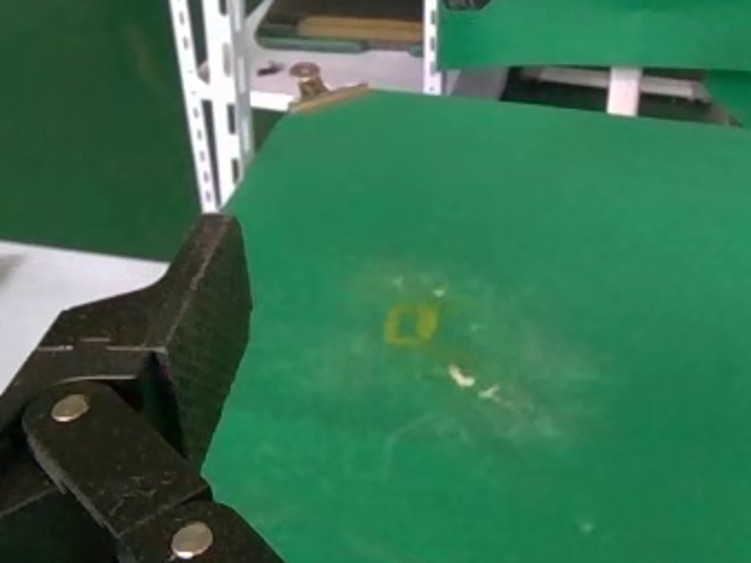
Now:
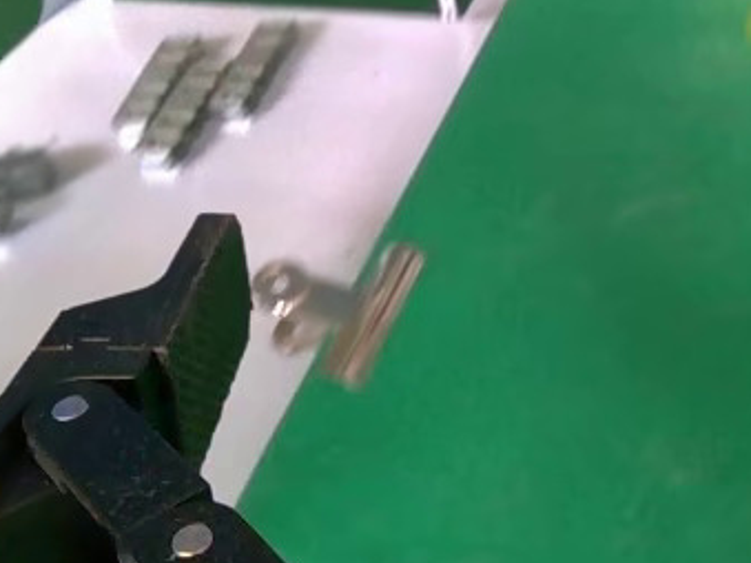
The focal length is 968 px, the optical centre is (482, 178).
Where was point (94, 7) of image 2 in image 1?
out of view
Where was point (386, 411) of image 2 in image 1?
out of view
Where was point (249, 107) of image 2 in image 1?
out of view
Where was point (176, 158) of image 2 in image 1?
out of view
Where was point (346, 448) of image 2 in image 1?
out of view
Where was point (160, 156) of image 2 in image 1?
out of view
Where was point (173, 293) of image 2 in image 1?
on the gripper
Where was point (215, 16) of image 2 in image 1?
out of view
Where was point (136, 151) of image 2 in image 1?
out of view
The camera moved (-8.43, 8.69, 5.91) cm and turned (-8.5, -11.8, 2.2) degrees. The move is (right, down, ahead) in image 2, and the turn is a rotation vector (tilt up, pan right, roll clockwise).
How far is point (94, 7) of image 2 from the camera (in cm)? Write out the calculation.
Match in image 1: out of view, so can't triangulate
Estimated depth ≈ 91.9 cm
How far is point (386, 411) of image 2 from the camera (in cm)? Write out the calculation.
Match in image 1: out of view, so can't triangulate
Estimated depth ≈ 38.3 cm
